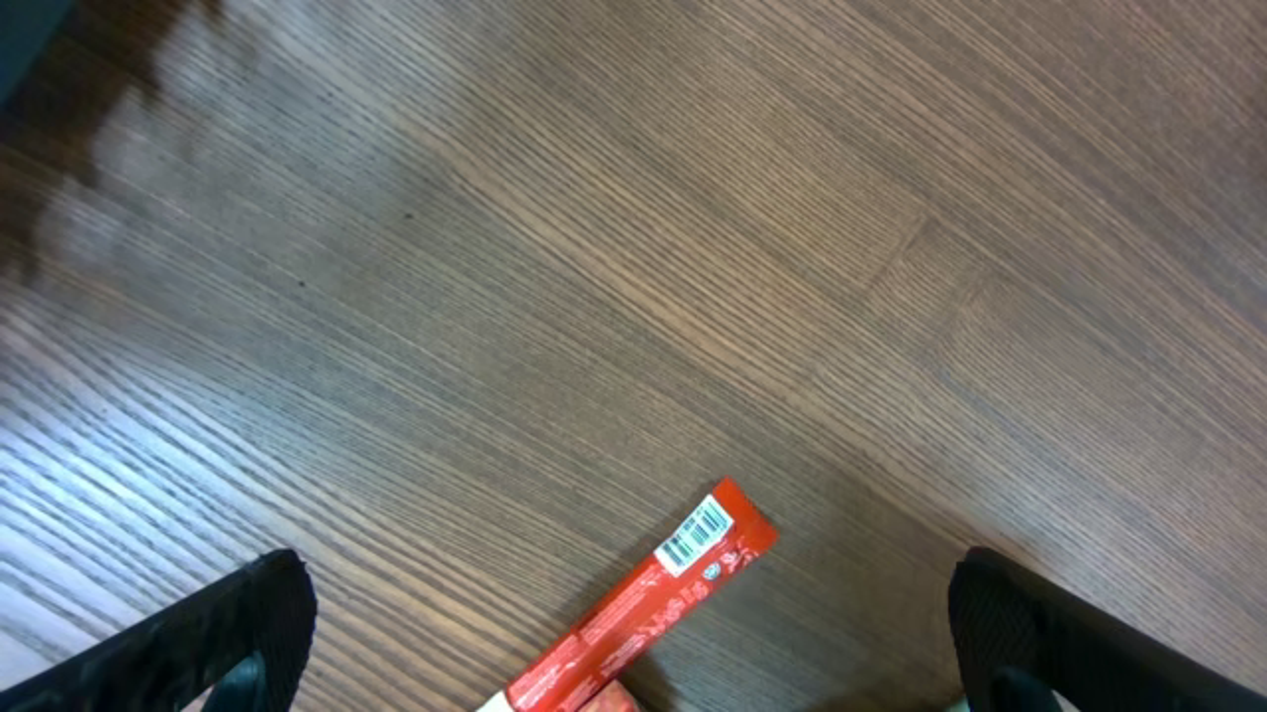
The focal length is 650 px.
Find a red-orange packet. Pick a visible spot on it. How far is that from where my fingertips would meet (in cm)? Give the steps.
Where the fingertips would meet: pixel (631, 585), depth ≈ 9.5 cm
Red-orange packet: pixel (723, 534), depth ≈ 25.7 cm
Forward = object depth − fingertip depth = 25.7 − 9.5 = 16.2 cm
Right of the fingertips ≈ 3.5 cm
Down from the fingertips ≈ 3.7 cm
Straight-line distance = √(forward² + right² + down²) = √(16.2² + 3.5² + 3.7²) = 17.0 cm
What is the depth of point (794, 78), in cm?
24.2
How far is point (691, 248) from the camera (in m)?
0.247
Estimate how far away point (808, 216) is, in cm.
25.0
